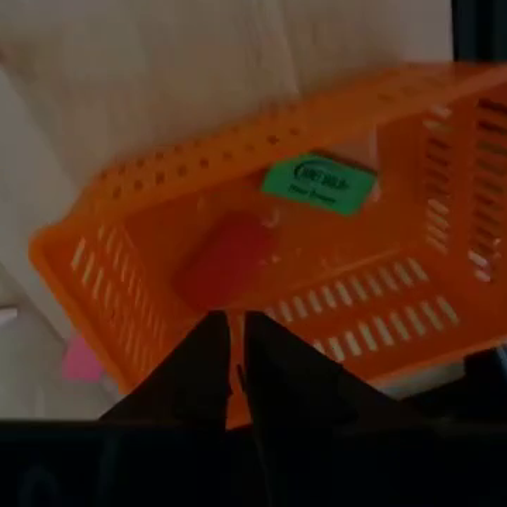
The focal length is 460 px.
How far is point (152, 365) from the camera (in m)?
0.19
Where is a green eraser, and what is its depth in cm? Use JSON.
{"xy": [311, 178], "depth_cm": 18.5}
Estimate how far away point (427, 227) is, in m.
0.21
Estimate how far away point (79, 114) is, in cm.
16.4
